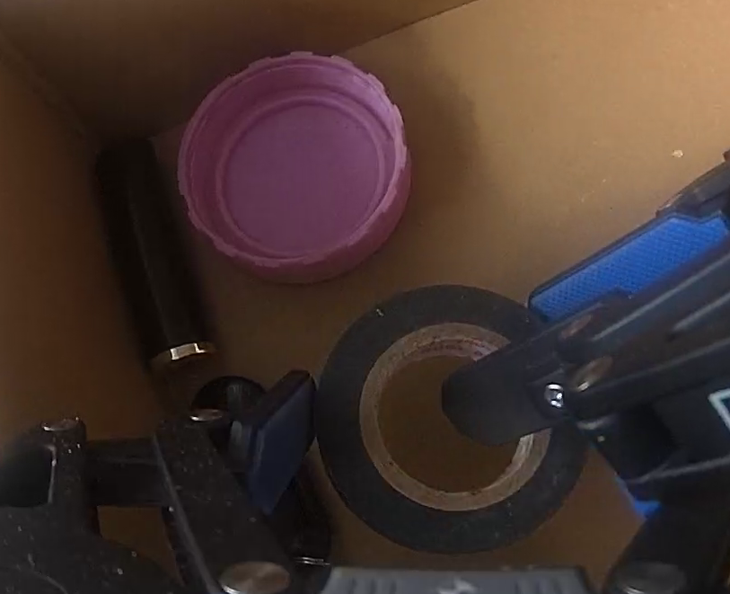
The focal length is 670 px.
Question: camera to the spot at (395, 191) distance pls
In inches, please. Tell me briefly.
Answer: 7.9 inches, roughly.

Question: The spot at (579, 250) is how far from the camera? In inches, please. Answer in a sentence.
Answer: I'd say 8.4 inches.

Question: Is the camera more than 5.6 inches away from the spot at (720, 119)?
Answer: Yes.

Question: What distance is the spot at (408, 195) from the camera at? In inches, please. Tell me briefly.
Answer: About 8.4 inches from the camera.

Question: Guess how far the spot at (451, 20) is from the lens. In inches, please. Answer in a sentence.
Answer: I'd say 9.4 inches.

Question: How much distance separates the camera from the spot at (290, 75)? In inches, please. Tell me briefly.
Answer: Looks like 8.4 inches.

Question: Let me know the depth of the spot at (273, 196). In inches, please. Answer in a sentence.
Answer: Its depth is about 8.5 inches.

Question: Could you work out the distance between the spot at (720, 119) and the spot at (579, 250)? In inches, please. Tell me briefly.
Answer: Straight line: 3.1 inches.

